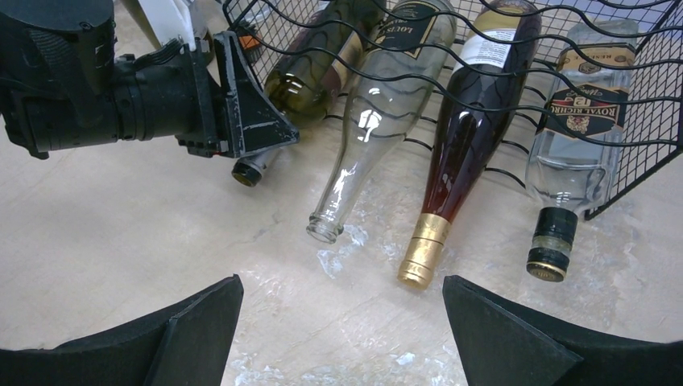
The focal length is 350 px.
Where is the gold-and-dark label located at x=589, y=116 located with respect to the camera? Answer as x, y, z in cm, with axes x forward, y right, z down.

(30.0, 21.0, -7.1)

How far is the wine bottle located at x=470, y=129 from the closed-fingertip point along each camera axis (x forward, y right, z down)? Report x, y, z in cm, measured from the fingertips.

(17.9, 11.7, -10.0)

